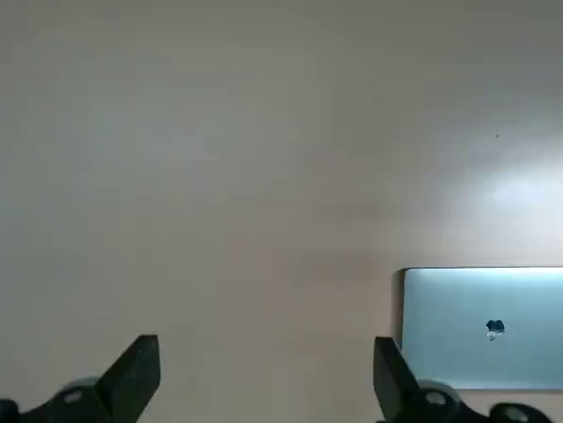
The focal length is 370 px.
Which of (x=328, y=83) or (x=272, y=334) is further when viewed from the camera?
(x=272, y=334)

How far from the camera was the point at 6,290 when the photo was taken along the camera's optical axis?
0.63 meters

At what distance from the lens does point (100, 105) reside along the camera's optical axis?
1.944 ft

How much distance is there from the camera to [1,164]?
0.61 m

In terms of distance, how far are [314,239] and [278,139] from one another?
169 mm

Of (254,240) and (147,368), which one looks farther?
(254,240)

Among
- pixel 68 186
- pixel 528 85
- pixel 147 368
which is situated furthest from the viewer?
pixel 68 186

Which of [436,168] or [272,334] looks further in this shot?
[272,334]

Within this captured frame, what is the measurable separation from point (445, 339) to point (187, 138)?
1.752 feet

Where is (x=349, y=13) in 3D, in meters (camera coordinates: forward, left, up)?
(0.561, -0.103, 0.298)

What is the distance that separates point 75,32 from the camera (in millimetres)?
583

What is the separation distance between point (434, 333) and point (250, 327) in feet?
1.00

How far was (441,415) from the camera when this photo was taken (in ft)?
0.29

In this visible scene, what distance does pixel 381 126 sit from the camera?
57.6 centimetres

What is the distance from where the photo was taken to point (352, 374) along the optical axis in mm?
617

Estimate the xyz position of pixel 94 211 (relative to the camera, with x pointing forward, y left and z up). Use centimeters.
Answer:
(61.0, 30.8, 0.0)

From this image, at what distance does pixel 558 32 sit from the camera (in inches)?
21.61

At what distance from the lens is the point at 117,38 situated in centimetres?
58.1

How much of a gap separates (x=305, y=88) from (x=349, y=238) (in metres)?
0.24

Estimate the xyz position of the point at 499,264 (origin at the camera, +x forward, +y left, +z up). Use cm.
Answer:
(58.7, -35.6, -8.7)

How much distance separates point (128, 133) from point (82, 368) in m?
0.42

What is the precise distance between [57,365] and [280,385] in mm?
394

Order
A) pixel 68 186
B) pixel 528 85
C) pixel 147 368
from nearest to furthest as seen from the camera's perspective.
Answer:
pixel 147 368 → pixel 528 85 → pixel 68 186
